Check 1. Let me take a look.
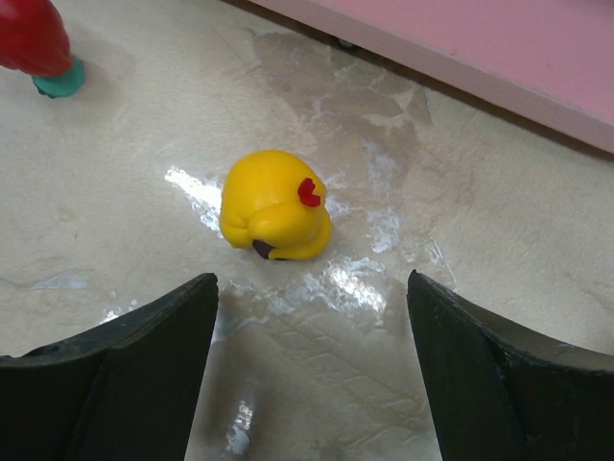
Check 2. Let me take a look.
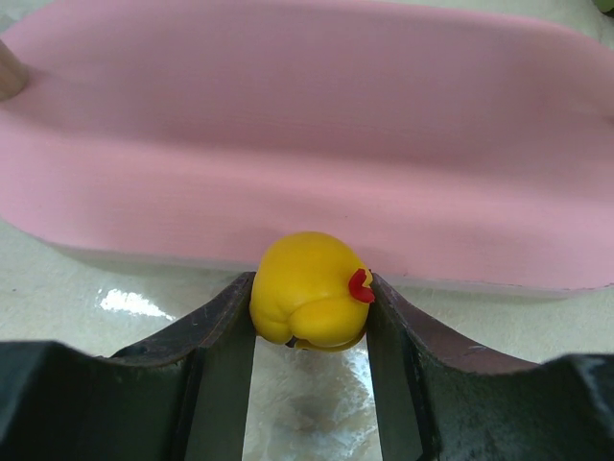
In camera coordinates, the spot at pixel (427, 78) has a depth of 22 cm.
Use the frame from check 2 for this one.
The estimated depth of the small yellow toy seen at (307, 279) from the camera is 10 cm.
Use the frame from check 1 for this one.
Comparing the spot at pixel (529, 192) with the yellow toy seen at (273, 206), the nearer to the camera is the yellow toy seen at (273, 206).
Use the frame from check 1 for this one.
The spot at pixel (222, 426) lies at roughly 15 cm from the camera.
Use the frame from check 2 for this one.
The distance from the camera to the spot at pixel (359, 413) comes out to 18 cm.
